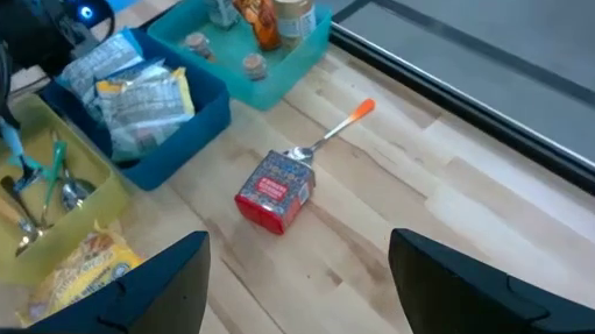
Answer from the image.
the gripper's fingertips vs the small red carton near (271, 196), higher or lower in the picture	lower
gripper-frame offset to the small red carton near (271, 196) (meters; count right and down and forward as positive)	(-0.01, 0.11, 0.31)
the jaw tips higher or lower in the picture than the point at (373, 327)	higher
